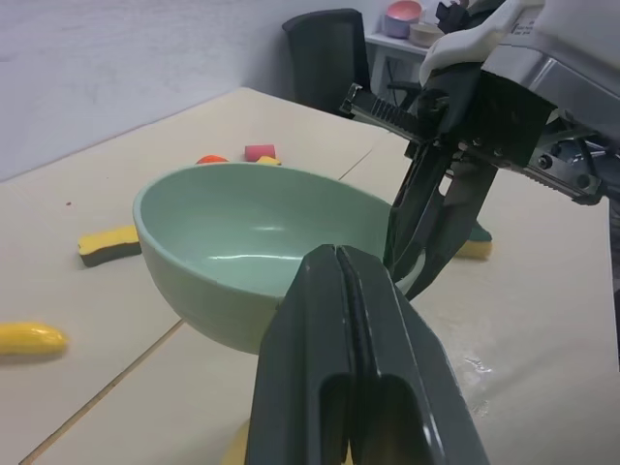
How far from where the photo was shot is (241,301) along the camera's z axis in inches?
4.65

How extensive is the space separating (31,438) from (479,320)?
38.8 centimetres

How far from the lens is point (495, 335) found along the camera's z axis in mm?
373

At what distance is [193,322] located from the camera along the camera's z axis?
133mm

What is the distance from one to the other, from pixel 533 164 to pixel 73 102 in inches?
25.95

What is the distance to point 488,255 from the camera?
1.538 ft

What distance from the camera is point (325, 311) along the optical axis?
0.07m

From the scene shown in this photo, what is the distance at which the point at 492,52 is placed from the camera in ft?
0.39

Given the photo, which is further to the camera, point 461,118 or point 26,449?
point 26,449

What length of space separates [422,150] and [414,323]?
0.388 ft

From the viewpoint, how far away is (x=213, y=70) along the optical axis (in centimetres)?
80.0

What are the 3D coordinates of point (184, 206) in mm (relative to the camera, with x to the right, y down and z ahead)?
(-65, -14, 199)

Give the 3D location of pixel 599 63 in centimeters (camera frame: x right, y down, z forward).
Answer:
(7.5, -4.4, 9.8)

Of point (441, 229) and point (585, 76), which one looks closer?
point (585, 76)

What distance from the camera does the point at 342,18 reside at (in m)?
1.01

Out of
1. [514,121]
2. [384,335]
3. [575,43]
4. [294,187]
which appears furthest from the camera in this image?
[294,187]

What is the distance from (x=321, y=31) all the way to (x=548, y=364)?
0.92 meters

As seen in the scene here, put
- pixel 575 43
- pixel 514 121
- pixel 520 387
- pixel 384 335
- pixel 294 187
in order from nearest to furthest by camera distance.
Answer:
pixel 384 335 < pixel 575 43 < pixel 514 121 < pixel 294 187 < pixel 520 387

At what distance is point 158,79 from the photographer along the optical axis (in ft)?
2.31

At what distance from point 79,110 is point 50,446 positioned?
1.715ft

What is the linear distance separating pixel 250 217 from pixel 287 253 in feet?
0.10

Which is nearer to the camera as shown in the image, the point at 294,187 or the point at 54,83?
the point at 294,187

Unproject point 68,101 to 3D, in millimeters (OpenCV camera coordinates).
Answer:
(-372, -205, 581)
